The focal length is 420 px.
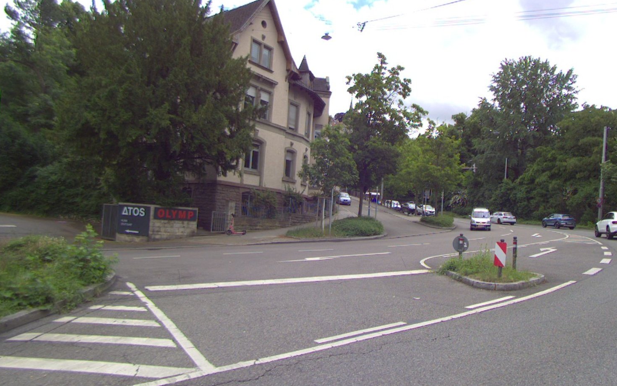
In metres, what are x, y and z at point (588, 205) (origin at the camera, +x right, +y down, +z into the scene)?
(31.88, 1.33, 44.68)

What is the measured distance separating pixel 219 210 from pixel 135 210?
210 inches

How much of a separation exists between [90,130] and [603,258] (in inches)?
918

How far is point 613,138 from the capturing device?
149ft

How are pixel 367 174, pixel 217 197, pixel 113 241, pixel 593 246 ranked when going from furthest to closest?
pixel 367 174 → pixel 217 197 → pixel 113 241 → pixel 593 246

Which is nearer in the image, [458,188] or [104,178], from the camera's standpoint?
[104,178]

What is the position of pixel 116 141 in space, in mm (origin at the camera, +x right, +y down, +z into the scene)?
(-9443, -2419, 21608)

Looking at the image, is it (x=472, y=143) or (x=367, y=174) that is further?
(x=472, y=143)

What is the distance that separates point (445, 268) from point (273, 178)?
73.0 feet

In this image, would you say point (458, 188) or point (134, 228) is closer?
point (134, 228)

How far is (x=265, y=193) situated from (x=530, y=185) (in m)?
44.8

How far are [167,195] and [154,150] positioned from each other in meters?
2.46

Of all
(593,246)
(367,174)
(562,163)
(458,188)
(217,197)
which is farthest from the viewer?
(458,188)

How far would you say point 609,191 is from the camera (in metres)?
44.8

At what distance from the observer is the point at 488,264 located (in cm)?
898

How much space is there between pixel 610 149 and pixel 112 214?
50.1 m

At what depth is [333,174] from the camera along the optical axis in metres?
26.0

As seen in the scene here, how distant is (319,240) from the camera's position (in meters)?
20.3

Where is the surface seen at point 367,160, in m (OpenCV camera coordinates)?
(4.65, -2.41, 31.99)

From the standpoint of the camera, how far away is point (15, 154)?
1220 inches

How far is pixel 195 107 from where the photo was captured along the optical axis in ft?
81.2

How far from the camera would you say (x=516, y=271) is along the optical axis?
875 centimetres

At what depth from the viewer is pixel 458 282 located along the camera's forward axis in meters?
8.37
